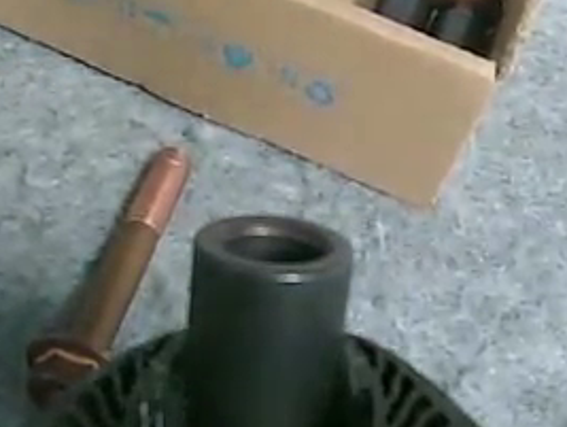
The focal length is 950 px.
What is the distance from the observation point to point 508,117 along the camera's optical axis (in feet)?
0.929

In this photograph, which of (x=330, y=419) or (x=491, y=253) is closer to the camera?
(x=330, y=419)

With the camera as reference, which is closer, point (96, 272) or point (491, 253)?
point (96, 272)

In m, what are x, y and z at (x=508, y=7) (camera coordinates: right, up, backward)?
(0.068, 0.062, -0.286)

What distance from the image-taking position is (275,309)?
0.114 meters

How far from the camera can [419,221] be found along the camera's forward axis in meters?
0.251

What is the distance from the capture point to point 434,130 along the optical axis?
9.14 inches

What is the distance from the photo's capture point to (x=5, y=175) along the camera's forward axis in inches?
9.30

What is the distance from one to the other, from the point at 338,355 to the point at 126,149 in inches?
5.46

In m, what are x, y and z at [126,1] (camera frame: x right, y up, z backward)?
(-0.039, 0.053, -0.239)

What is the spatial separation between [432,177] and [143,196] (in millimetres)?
73

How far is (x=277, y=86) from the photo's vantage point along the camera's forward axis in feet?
0.789

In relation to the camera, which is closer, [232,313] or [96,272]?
[232,313]

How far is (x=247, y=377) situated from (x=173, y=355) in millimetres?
12

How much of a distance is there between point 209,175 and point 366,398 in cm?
13.8

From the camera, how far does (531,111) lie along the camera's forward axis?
0.286m

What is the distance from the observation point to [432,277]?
0.241 metres

